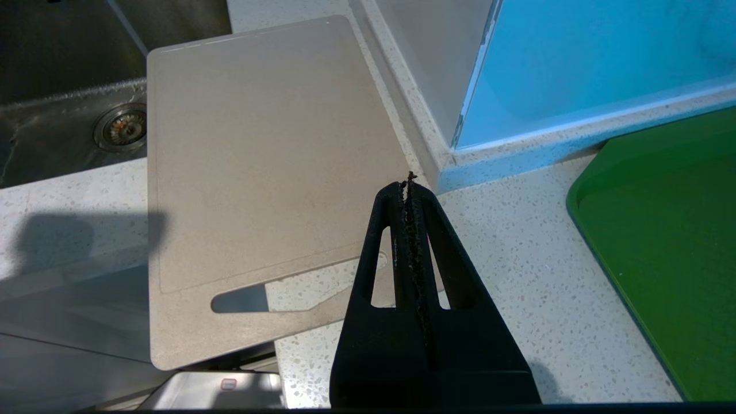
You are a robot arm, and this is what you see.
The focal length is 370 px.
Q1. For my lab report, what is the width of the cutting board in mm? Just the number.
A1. 247

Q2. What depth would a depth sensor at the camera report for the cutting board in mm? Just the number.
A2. 371

